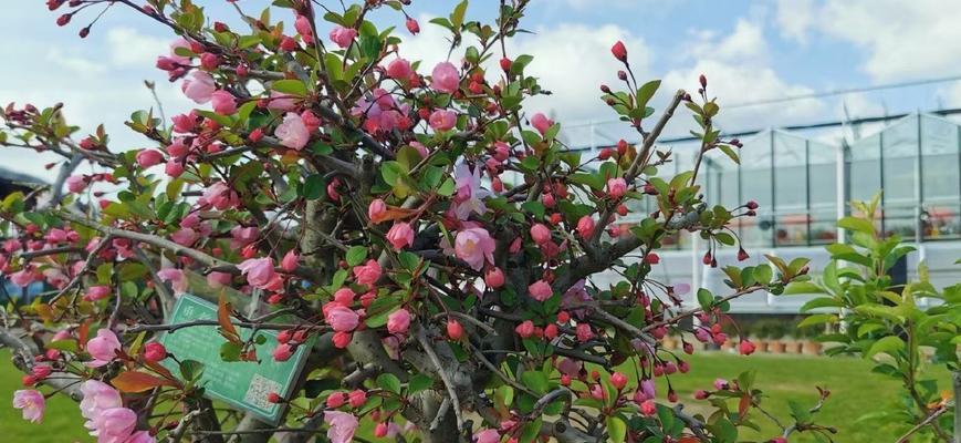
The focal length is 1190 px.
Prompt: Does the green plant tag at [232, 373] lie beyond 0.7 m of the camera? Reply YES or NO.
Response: YES

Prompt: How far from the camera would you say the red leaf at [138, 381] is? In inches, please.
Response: ~44.3 in

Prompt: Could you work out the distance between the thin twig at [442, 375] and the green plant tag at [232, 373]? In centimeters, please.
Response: ~28.2 cm

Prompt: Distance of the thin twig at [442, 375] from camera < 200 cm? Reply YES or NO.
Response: YES

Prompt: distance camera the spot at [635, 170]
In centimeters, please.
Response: ~126.2 cm

